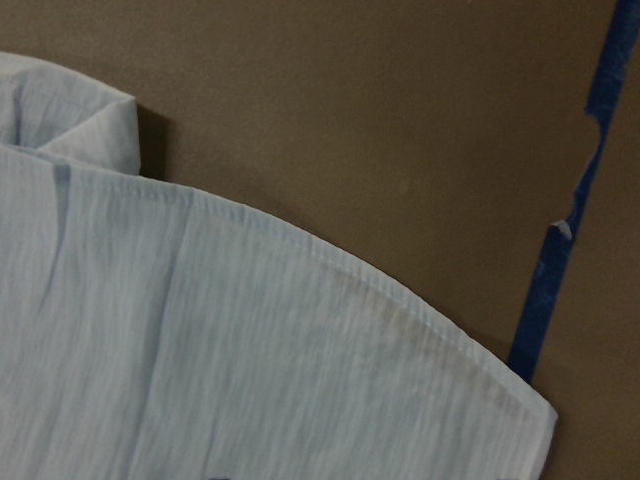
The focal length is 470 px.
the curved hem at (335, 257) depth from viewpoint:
18.4 centimetres
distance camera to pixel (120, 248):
19.7 centimetres
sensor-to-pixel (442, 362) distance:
17.2 centimetres
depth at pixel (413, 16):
18.3 centimetres
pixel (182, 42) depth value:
20.1 centimetres
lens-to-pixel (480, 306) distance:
17.5 centimetres
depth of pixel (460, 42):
17.9 centimetres
